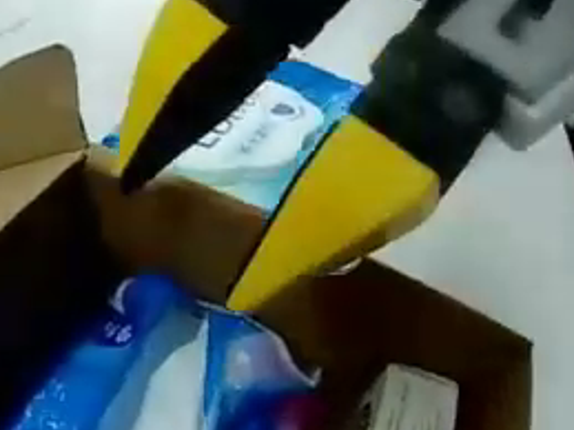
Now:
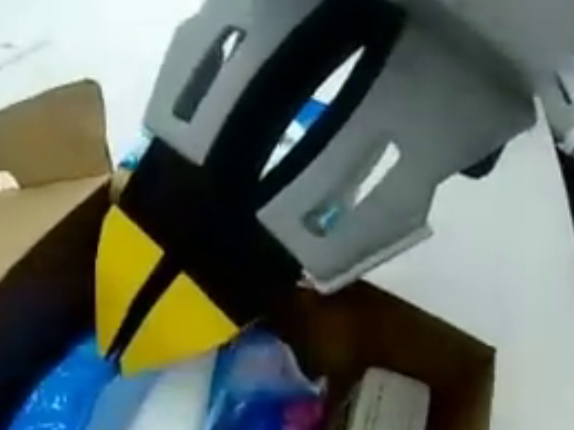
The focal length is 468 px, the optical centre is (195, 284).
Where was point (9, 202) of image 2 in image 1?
out of view
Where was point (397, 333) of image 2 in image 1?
[422, 326]
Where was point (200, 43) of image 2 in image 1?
moved
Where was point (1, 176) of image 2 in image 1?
out of view
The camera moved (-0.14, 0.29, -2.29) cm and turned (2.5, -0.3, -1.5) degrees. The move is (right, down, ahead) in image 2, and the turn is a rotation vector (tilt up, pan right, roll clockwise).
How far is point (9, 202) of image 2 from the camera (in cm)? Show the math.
Same point in image 1: out of view, so can't triangulate
Estimated depth ~ 19.1 cm
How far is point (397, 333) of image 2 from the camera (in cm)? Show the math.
Same point in image 1: (422, 326)
Lens distortion: too large to triangulate
Estimated depth ~ 14.8 cm
